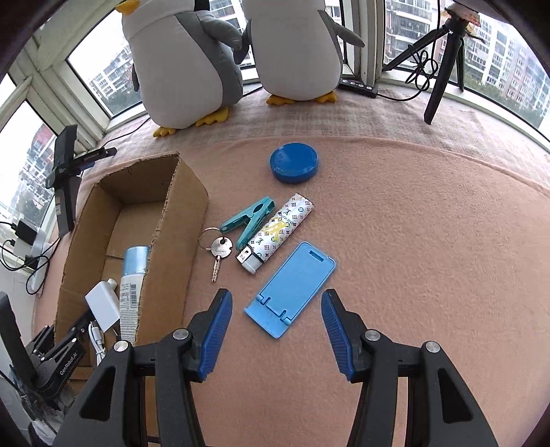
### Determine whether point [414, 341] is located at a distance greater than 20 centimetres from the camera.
No

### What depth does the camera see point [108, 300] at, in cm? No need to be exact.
Somewhere near 17 centimetres.

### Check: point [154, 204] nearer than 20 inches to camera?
Yes

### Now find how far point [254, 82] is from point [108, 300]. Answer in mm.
408 millimetres

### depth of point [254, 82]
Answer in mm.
Estimated at 318 millimetres.

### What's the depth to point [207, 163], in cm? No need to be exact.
Depth: 25 centimetres.

